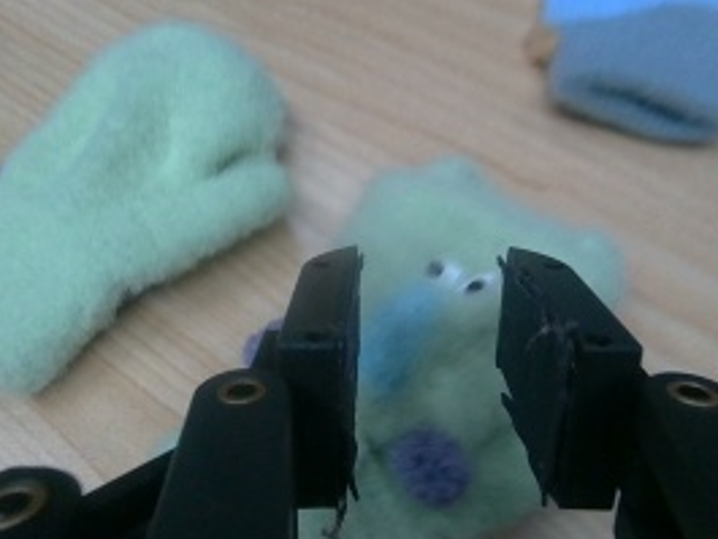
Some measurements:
**Question:** Which sits further from the lens, point (112, 407) or point (424, 494)?
**Answer:** That would be point (112, 407).

**Question:** Could you tell me how far apart point (424, 494) and point (109, 190) really are?
**Answer:** That's roughly 0.113m.

**Question:** Tell me which of point (109, 190) and point (470, 483) is more distant from the lens.
**Answer:** The farther one is point (109, 190).

**Question:** Of point (562, 215) and point (79, 407), which lies nearer to the camera?
**Answer:** Point (79, 407) is nearer.

